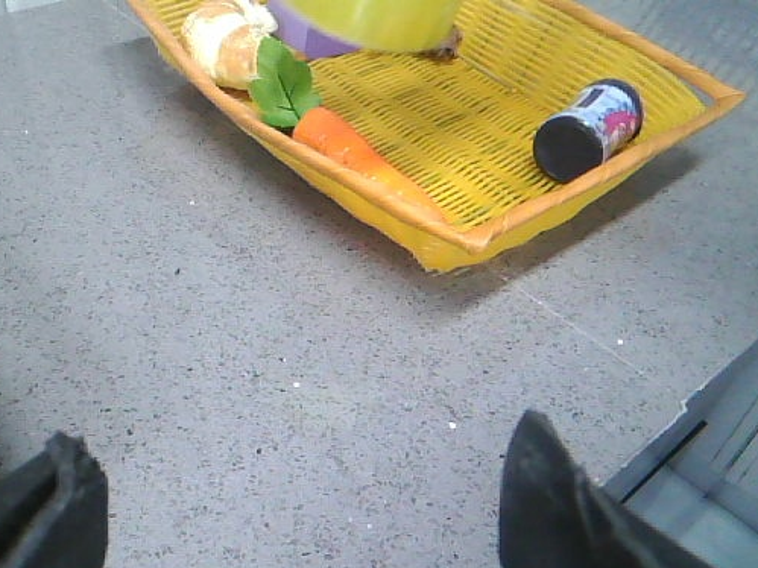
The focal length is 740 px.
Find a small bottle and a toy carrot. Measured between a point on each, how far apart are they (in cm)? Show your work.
Small bottle: pixel (584, 135), depth ≈ 47.6 cm
Toy carrot: pixel (286, 99), depth ≈ 50.4 cm
Offset across the image ≈ 19.3 cm
Depth offset = 50.4 − 47.6 = 2.8 cm
Straight-line distance = √(offset across the image² + depth offset²) = √(19.3² + 2.8²) = 19.5 cm
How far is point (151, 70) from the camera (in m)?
0.611
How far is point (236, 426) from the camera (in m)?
0.359
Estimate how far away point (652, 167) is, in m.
0.545
